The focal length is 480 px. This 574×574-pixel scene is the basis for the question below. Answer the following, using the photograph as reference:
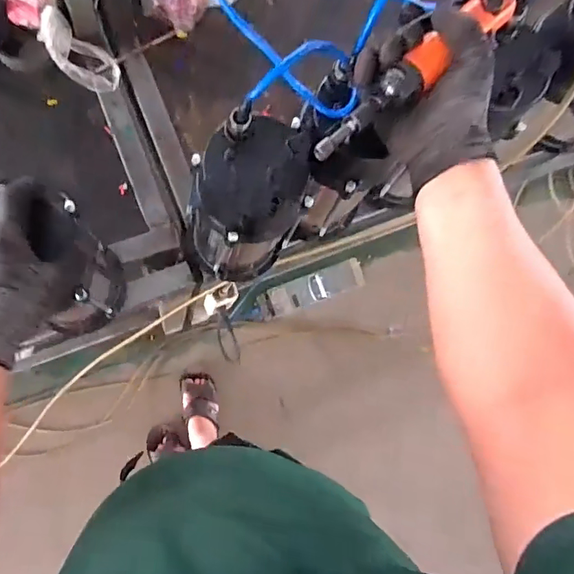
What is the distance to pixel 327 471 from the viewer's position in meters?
1.42

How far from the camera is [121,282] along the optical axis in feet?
2.25

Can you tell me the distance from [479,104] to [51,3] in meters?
0.58

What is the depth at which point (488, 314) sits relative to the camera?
0.40 meters

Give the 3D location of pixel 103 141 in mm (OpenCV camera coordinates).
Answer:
(-284, -221, 726)

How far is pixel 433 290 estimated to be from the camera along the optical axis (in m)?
0.45

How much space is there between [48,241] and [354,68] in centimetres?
33.3

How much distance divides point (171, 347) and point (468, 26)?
1.15m

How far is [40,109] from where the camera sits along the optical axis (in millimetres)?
713

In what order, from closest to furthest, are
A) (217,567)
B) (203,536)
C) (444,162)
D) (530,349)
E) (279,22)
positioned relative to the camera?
(217,567), (203,536), (530,349), (444,162), (279,22)

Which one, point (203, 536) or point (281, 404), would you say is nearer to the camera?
point (203, 536)

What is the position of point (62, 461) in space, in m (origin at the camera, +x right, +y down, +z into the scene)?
(-0.621, 0.480, 1.199)

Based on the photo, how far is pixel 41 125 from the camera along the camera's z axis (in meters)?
0.72

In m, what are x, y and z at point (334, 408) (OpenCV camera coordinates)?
(0.138, 0.372, 1.443)

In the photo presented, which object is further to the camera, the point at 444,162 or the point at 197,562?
the point at 444,162

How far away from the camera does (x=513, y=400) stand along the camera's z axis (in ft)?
1.16

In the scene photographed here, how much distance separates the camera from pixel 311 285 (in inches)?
57.30

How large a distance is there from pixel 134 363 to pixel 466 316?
112.2cm

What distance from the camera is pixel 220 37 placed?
820 millimetres

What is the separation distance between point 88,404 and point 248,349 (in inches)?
20.35

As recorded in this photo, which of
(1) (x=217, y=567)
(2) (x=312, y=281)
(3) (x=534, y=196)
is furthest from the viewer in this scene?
(3) (x=534, y=196)

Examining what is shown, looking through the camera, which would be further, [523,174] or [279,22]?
[523,174]

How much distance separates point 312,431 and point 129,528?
1.15 metres
